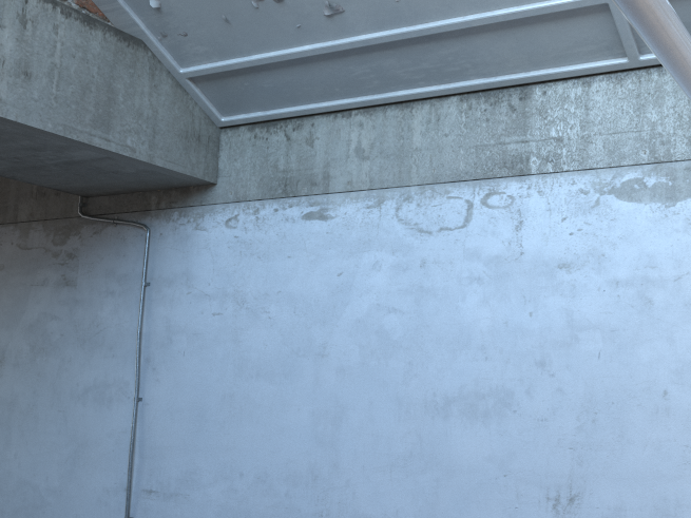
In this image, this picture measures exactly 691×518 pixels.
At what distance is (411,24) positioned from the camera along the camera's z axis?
15.0ft

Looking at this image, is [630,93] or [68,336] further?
[68,336]

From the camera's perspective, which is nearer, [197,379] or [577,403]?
[577,403]

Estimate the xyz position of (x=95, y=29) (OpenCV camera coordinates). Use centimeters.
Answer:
(-129, -119, 491)

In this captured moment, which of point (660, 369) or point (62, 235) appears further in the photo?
point (62, 235)

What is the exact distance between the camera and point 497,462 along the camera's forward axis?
4.48 meters

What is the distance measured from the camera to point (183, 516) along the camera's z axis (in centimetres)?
546

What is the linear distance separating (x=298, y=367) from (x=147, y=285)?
4.11 feet

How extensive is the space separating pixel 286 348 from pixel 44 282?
204 cm

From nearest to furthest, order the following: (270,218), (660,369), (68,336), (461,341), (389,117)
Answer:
(660,369) → (461,341) → (389,117) → (270,218) → (68,336)

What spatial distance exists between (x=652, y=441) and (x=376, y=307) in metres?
1.58

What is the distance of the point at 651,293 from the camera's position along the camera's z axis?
4.19 metres

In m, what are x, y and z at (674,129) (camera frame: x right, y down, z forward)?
(1.52, -0.60, 4.23)

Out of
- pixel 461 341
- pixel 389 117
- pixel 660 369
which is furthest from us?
pixel 389 117

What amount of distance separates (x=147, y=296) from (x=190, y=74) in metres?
1.42

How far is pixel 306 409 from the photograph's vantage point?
5.11 m

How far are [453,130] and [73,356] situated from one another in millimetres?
2922

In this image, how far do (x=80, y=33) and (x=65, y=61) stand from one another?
193mm

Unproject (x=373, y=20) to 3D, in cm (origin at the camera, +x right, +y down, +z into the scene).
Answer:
(14, -118, 460)

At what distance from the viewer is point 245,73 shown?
5233mm

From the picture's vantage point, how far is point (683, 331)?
410 cm

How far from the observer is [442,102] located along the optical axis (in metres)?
4.91

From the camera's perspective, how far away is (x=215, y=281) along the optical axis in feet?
18.3
